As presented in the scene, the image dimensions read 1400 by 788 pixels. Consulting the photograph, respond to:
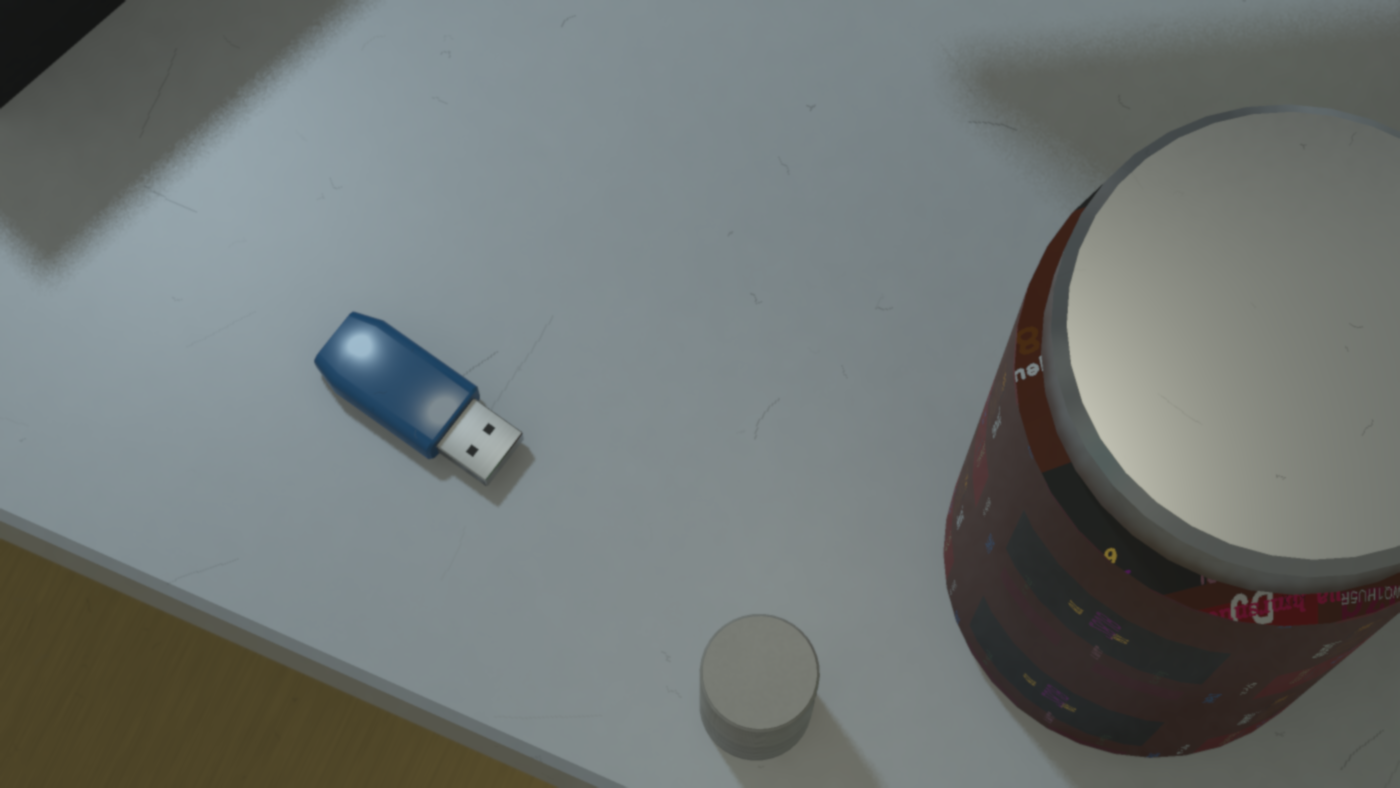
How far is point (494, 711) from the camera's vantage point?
50.4 cm

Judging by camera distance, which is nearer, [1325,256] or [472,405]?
[1325,256]

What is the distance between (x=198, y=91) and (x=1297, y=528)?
0.866ft

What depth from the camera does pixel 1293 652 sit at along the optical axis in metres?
0.404

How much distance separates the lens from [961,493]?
0.476 m

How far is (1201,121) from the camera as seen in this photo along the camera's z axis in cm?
38.6

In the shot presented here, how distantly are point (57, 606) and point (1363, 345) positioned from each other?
1101mm

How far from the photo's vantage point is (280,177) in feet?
1.757

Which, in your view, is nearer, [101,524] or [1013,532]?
[1013,532]

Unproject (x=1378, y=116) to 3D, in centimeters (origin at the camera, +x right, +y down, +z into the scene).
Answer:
(13.6, -5.6, 54.0)

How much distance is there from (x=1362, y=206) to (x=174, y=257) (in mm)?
248

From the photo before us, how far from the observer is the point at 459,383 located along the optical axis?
1.686 ft

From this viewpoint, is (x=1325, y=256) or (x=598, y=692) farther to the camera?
(x=598, y=692)

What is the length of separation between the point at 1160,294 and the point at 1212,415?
0.019 m

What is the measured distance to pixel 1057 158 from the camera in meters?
0.537

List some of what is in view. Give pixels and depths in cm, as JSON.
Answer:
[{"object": "jar", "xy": [1194, 439], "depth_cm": 37.1}]

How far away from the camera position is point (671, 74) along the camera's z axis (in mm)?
542

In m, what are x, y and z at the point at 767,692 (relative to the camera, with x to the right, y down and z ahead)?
(0.012, 0.053, 0.473)
